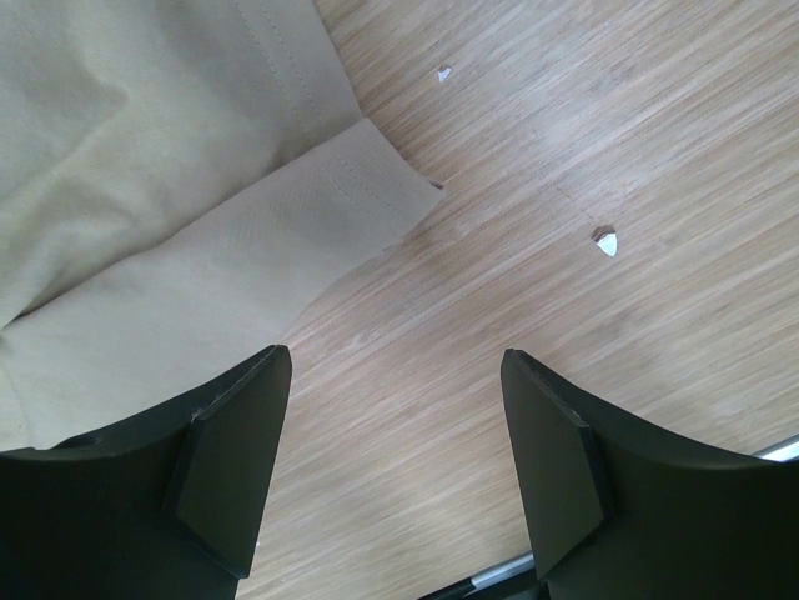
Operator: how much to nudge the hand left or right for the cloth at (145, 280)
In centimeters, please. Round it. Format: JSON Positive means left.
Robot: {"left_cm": 10}
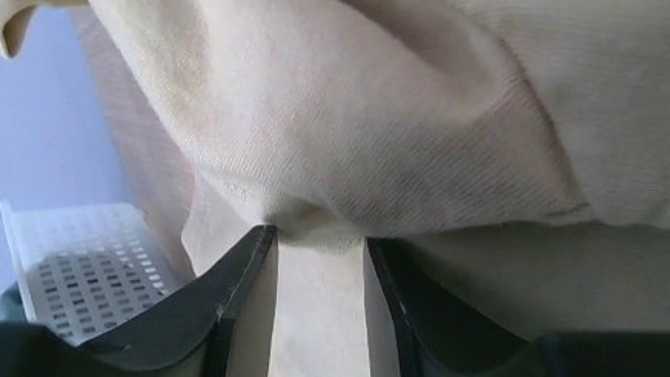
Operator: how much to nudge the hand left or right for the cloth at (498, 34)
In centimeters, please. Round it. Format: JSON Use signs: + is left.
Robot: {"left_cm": -3}
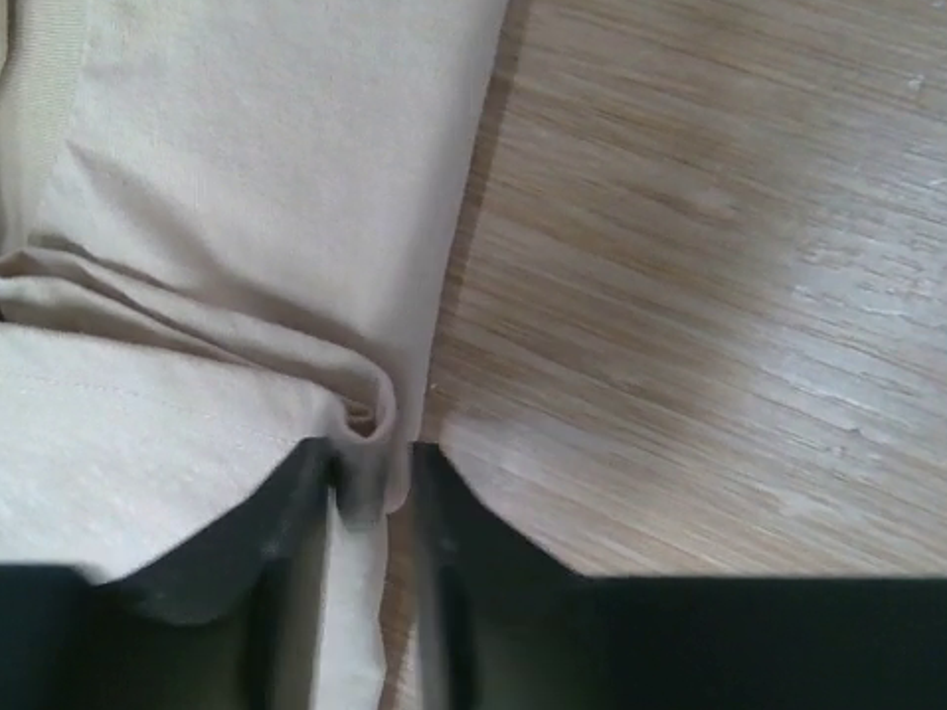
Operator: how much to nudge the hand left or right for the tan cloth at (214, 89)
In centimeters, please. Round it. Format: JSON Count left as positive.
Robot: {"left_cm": 3}
